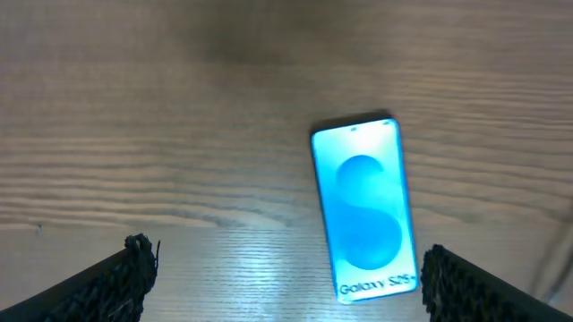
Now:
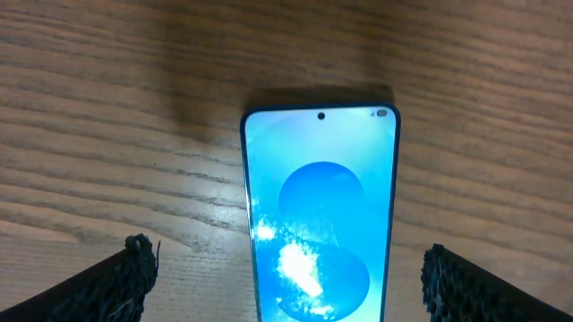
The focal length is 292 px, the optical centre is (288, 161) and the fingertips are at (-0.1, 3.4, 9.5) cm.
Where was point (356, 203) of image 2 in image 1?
[381, 178]
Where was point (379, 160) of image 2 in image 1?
[391, 151]
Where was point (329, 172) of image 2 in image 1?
[363, 161]
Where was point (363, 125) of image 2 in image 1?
[378, 131]
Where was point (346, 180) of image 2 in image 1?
[373, 165]
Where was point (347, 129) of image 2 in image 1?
[369, 134]
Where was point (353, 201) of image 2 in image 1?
[378, 178]
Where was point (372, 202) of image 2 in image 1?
[392, 176]
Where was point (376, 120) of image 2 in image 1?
[385, 127]
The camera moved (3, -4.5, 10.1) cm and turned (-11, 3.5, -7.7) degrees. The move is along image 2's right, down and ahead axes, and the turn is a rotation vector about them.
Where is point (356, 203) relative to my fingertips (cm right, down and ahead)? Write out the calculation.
Match in image 1: (381, 178)
Lens distortion: small
With the camera's turn undone = (381, 178) rotated by (11, -3.5, 7.7) degrees = (363, 133)
Parallax in y = 133 - 203 = -70 px
Pixels from centre = 133 - 161 = -28 px
Depth = (focal length · move down - pixels from centre · move ahead) / parallax = (292 · (-4.5) - (-28) · 10.1) / (-70) = (-1314 - (-282.8)) / (-70) = -1031.2 / (-70) = 14.7 cm
Right of the camera = (x - centre x) · depth / focal length = (356 - 288) · 14.7 / 292 = 3.4 cm
Down from the camera = (y - centre y) · depth / focal length = (203 - 161) · 14.7 / 292 = 2.1 cm
Offset = (right, down, depth) - fingertips = (3.4, 2.1, 14.7) - (-0.1, 3.4, 9.5) = (3.5, -1.3, 5.2) cm
Between the fingers? no
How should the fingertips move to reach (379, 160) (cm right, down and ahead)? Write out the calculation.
Match in image 1: (391, 151)
Lens distortion: small
With the camera's turn undone = (391, 151) rotated by (11, -3.5, 7.7) degrees = (377, 108)
Parallax in y = 108 - 160 = -52 px
Pixels from centre = 108 - 161 = -53 px
Depth = (focal length · move down - pixels from centre · move ahead) / parallax = (292 · (-4.5) - (-53) · 10.1) / (-52) = (-1314 - (-535.3)) / (-52) = -778.7 / (-52) = 15.0 cm
Right of the camera = (x - centre x) · depth / focal length = (379 - 288) · 15.0 / 292 = 4.7 cm
Down from the camera = (y - centre y) · depth / focal length = (160 - 161) · 15.0 / 292 = -0.1 cm
Offset = (right, down, depth) - fingertips = (4.7, -0.1, 15.0) - (-0.1, 3.4, 9.5) = (4.8, -3.5, 5.5) cm
Between the fingers? no
